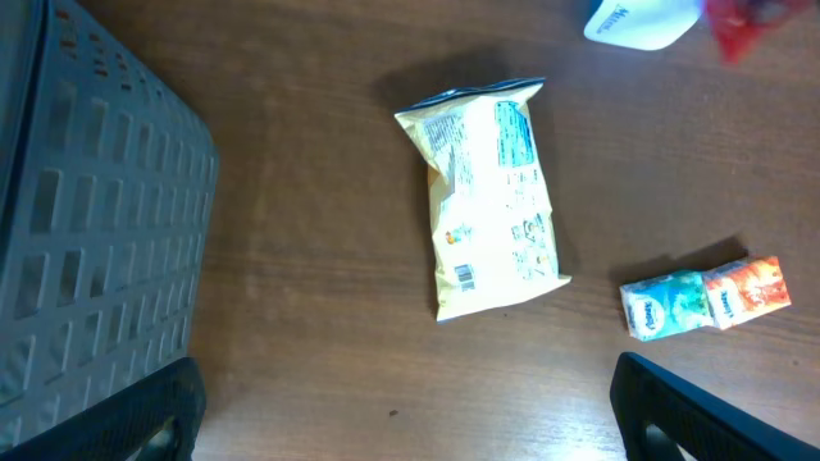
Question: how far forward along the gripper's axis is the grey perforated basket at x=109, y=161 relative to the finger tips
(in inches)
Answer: approximately 5.4 in

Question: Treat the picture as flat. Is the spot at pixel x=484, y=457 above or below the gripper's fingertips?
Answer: below

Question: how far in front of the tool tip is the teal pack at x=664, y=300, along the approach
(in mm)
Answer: approximately 258 mm

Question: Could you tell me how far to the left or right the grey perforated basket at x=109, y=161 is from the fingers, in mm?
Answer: left by 157 mm

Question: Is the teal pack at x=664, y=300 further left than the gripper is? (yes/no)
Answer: no

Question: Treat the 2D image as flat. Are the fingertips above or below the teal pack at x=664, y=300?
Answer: below

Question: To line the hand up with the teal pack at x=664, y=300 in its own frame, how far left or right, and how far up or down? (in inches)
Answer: right by 9.5 in and down by 6.4 in

